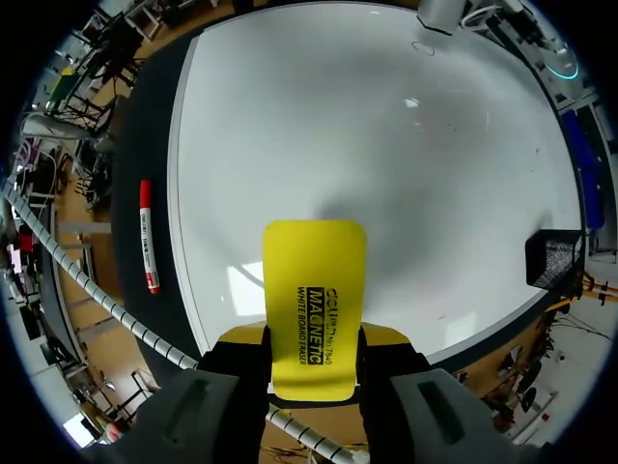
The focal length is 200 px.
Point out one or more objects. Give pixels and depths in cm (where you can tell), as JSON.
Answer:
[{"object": "marker", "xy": [147, 237], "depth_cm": 18.6}, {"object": "holder", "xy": [552, 261]}, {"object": "eraser", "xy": [315, 301], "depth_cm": 8.9}]

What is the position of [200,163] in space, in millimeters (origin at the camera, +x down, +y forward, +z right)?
(-78, 185, -122)

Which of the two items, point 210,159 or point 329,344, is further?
point 210,159

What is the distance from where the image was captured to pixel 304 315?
3.50 inches

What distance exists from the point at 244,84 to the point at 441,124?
0.235 metres

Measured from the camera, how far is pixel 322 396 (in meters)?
0.088

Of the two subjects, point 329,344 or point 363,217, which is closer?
point 329,344

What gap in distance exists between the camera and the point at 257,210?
7.22 inches

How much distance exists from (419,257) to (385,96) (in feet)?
0.582

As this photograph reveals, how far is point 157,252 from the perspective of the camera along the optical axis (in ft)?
0.639

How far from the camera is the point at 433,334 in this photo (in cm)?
18.0

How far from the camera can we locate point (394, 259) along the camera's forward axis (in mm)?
180

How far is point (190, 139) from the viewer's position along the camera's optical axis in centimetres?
18.5

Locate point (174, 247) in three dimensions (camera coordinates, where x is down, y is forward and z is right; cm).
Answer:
(1.3, 18.8, -15.5)

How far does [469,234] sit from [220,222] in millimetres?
263

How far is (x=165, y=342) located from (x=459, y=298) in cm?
36.9

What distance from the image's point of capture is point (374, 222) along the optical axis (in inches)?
7.08
